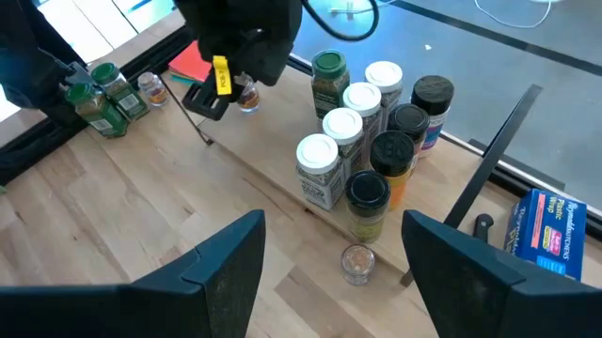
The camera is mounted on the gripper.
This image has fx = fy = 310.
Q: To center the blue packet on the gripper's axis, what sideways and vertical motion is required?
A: 0.272 m to the right / 0.128 m down.
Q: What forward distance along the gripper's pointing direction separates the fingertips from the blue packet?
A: Around 0.201 m.
